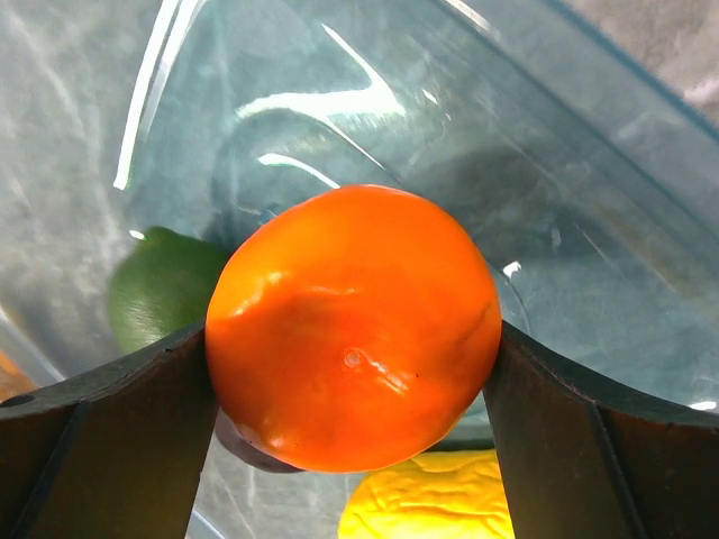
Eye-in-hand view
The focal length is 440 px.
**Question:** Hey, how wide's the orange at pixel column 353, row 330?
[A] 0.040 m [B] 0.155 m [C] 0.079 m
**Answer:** [C]

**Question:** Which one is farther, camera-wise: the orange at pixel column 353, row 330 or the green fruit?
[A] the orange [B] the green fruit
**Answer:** [B]

